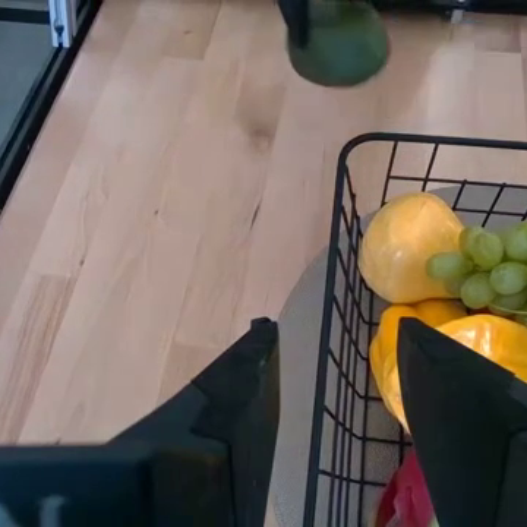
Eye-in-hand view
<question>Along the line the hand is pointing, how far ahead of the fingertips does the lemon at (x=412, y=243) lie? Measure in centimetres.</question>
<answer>18 cm</answer>
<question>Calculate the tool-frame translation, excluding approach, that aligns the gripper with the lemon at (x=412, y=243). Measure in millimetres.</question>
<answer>right: 63 mm; down: 37 mm</answer>
